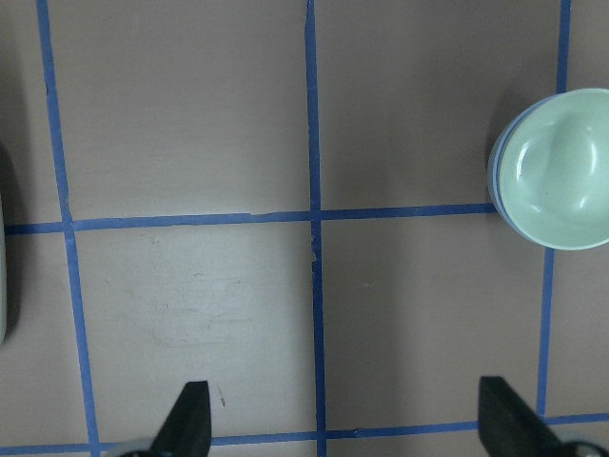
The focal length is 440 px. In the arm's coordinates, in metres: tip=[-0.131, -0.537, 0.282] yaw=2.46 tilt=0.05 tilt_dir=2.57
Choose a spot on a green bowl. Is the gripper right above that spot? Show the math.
Green bowl: pixel (560, 171)
Where the gripper would land: (308, 257)
Error right in the picture: about 0.245 m
Error up in the picture: about 0.079 m
Picture right, in the arm's axes = (cos(yaw), sin(yaw)) = (cos(2.46), sin(2.46)) = (-0.777, 0.630)
Picture up, in the arm's axes = (-sin(yaw), cos(yaw)) = (-0.630, -0.777)
Move = error right * picture right + error up * picture up = 0.245 * (-0.777, 0.630) + 0.079 * (-0.630, -0.777) = (-0.240, 0.093) m
New position = tip + move = (-0.131, -0.537) + (-0.240, 0.093) = (-0.371, -0.444) m
Length of the move = sqrt((-0.240)^2 + 0.093^2) = 0.257 m
Lined up (within 0.02 m)? 0.257 >= 0.02, so no
